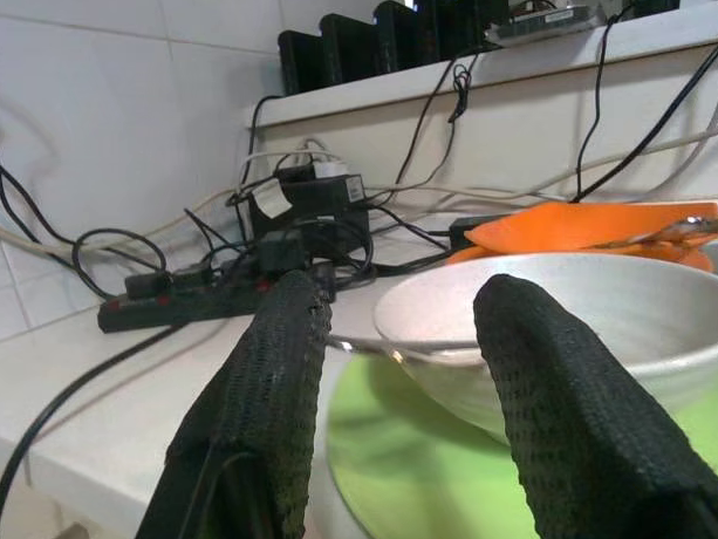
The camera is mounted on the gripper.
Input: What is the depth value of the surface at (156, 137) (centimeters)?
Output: 67.6
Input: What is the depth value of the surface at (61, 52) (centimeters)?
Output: 57.6
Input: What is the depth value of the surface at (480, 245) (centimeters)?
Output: 42.1
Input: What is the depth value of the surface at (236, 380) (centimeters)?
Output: 6.6
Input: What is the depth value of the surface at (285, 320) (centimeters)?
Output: 7.8
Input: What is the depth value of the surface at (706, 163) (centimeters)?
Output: 53.1
